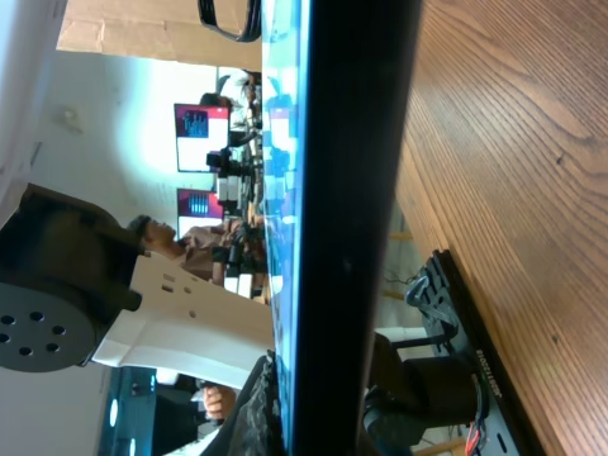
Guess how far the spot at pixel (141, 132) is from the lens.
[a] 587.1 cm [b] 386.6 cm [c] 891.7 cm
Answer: b
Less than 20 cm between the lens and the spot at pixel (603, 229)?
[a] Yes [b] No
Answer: b
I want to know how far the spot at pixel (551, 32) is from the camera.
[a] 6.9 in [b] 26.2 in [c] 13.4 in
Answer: c
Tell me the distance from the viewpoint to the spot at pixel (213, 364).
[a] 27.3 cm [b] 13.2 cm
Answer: a
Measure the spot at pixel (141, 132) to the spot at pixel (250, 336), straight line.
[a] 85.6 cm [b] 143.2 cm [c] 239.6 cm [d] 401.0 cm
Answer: d
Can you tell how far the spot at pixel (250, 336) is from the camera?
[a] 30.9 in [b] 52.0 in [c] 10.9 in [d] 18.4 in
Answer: c
